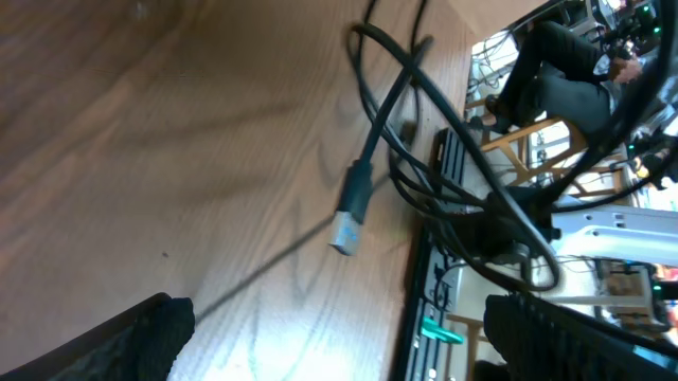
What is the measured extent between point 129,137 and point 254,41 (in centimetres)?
18.4

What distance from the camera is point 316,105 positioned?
43.8 centimetres

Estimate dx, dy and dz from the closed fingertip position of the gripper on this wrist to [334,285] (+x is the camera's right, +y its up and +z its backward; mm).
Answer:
(-8, -74, -298)

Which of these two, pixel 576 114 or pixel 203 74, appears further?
pixel 576 114

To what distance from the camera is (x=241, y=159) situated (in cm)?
35.5

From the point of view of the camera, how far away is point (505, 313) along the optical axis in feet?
0.298

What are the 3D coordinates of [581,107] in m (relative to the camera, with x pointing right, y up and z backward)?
(1.018, 0.355, -1.449)

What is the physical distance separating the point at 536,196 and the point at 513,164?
1746mm

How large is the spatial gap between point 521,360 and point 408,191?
43.9cm

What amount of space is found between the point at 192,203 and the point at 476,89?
2453 mm

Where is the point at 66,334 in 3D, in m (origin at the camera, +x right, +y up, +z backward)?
(-0.193, -0.101, -0.239)

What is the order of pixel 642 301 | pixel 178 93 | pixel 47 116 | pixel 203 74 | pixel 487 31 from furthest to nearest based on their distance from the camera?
pixel 642 301
pixel 487 31
pixel 203 74
pixel 178 93
pixel 47 116

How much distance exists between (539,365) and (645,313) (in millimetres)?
1473

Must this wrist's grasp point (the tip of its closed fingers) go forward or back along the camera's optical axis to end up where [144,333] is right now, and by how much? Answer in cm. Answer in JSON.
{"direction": "back", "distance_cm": 1.8}

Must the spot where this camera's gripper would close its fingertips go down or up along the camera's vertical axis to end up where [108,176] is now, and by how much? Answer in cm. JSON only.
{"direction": "up", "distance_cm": 4.6}

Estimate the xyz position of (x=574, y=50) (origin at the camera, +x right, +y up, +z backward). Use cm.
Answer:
(105.4, 63.6, -153.9)

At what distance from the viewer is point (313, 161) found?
16.29 inches

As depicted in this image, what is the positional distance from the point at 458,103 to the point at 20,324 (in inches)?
27.04

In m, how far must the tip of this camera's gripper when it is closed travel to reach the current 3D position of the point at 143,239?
0.247

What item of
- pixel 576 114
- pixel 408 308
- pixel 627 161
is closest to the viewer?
pixel 408 308

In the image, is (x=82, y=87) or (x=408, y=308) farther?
(x=408, y=308)

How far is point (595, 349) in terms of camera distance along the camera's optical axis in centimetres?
6.4

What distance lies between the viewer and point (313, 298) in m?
0.371

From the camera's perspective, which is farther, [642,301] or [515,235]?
[642,301]

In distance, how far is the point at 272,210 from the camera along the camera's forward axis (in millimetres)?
365

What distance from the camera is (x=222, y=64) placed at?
1.199 feet

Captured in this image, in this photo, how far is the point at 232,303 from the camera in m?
0.316
